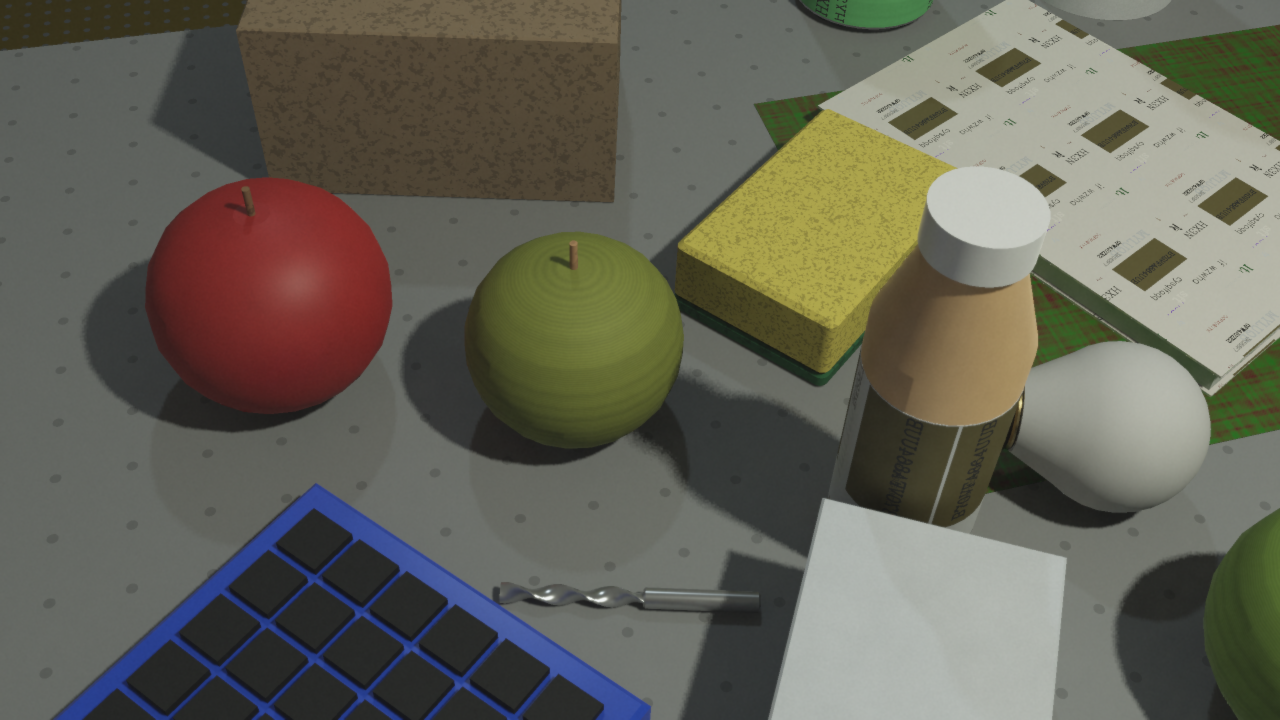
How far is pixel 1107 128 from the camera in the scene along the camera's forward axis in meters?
0.565

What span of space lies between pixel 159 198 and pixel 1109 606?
0.379m

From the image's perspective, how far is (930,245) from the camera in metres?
0.335

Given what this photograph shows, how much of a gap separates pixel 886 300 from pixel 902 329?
11 millimetres

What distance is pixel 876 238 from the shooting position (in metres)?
0.485

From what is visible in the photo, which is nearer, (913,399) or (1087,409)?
(913,399)

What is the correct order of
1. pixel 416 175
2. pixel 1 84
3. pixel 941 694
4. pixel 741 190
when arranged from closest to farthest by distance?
pixel 941 694 < pixel 741 190 < pixel 416 175 < pixel 1 84

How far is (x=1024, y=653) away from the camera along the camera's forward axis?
0.357 m

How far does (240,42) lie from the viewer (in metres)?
0.488

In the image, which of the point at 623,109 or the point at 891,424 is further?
the point at 623,109

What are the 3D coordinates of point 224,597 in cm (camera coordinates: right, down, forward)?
(-12.1, 6.9, 39.7)

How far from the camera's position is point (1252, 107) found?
596mm

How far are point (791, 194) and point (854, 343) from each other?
2.35 inches

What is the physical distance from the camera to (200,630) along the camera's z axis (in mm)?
390

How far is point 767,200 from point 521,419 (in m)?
0.132

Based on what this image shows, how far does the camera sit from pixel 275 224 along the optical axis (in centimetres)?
42.3

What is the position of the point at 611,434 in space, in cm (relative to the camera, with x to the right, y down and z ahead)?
(-0.9, 2.4, 43.4)

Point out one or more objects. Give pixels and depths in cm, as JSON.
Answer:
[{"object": "box", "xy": [437, 95], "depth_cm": 50.4}]
